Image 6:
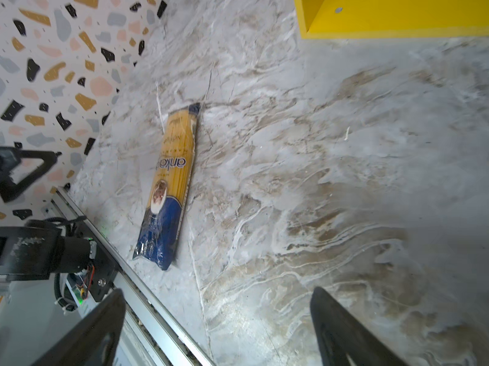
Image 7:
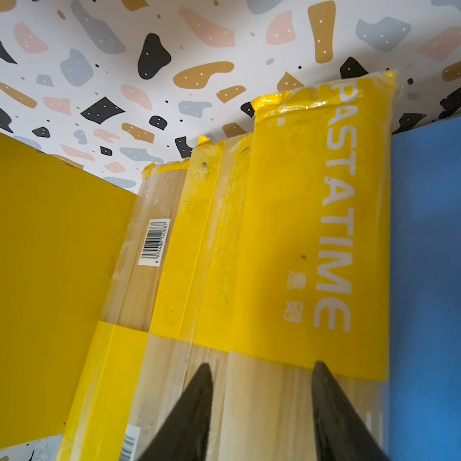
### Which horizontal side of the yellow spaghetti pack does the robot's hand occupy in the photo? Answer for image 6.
right

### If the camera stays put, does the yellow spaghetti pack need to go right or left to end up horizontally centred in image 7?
left

